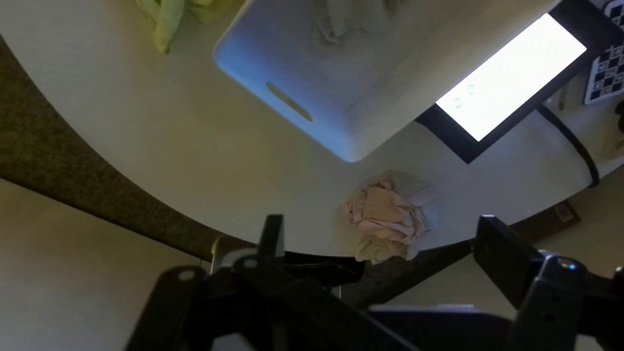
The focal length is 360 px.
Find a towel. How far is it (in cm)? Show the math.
Position in the image: (391, 206)
Endpoints: (355, 226), (436, 203)
Size in the image = sqrt((436 - 355)**2 + (226 - 203)**2) = 84 px
Actual size ~ 21.4 cm
Depth = focal length * actual size / size in the image = 360 * 21.4 / 84 = 91.7 cm
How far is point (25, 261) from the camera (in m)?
1.426
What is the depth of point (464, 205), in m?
0.947
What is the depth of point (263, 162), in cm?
81.1
